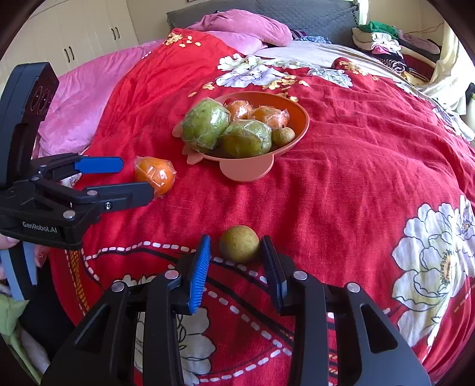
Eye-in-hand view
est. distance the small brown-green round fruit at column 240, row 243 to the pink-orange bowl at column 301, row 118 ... 14.8 cm.
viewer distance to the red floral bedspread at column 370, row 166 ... 12.9 cm.
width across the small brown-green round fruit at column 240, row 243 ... 2.5 cm.
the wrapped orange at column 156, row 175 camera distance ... 15.2 cm.
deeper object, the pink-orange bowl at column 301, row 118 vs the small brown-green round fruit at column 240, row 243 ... The pink-orange bowl.
